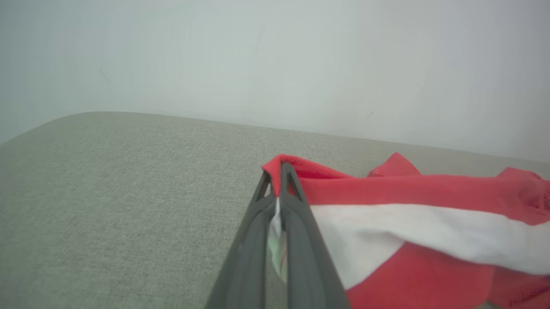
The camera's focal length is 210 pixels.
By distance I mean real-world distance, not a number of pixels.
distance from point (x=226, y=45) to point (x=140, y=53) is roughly 0.171 metres
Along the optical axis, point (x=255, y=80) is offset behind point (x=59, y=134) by 0.174 metres.
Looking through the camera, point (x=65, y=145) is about 0.243 metres away.
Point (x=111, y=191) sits 0.190 metres from the camera.
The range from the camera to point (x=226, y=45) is 0.400 metres.
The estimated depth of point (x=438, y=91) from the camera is 0.453 metres.
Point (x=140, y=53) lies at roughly 0.404 metres from the camera.
